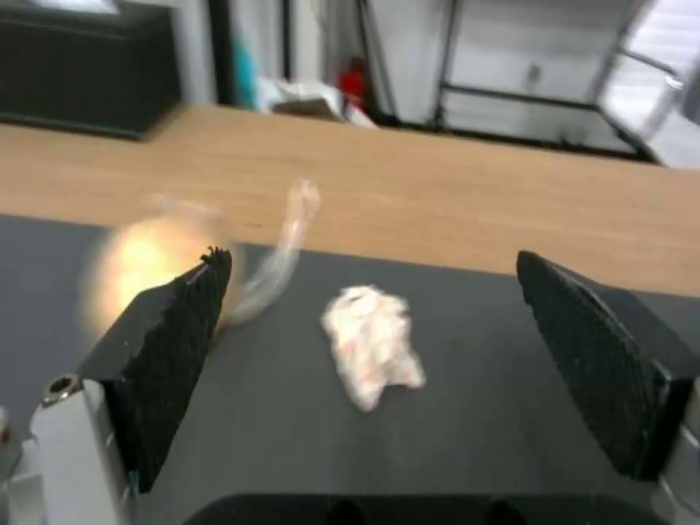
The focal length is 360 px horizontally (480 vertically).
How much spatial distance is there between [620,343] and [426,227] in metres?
0.265

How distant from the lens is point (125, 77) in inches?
14.99

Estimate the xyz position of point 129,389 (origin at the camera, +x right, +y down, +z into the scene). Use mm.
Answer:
(-45, 20, 71)

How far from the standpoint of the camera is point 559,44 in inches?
94.84

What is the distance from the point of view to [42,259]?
0.876 feet

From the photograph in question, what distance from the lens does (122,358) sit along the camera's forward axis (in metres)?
0.074

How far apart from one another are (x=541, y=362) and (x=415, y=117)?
264.4 cm

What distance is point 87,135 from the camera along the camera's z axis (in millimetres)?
410

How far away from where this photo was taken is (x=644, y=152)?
1567mm

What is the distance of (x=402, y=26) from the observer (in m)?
2.452

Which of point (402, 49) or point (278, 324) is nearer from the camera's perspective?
point (278, 324)

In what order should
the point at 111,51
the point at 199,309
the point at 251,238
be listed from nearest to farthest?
the point at 199,309, the point at 251,238, the point at 111,51

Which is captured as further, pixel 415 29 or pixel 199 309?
pixel 415 29

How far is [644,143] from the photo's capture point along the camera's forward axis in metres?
1.574

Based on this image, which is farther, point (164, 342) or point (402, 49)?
point (402, 49)

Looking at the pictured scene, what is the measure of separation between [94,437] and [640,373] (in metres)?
0.109

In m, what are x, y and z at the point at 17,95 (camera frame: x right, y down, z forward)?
(-0.369, -0.135, 0.394)

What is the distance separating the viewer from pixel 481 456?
0.195m

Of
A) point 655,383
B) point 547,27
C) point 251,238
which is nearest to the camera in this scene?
point 655,383

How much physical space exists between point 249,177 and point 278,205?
0.181 feet

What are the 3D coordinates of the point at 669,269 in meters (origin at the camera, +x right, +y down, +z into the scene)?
(0.302, 0.008, 0.331)

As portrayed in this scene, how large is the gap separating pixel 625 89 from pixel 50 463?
7.260ft

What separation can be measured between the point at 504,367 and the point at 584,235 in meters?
0.196
